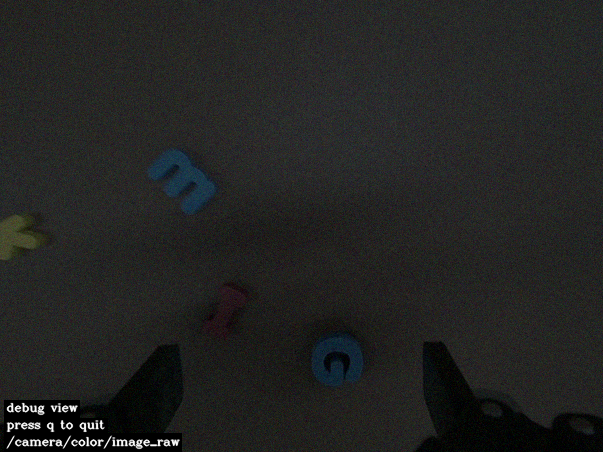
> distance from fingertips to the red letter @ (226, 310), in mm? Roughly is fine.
93 mm
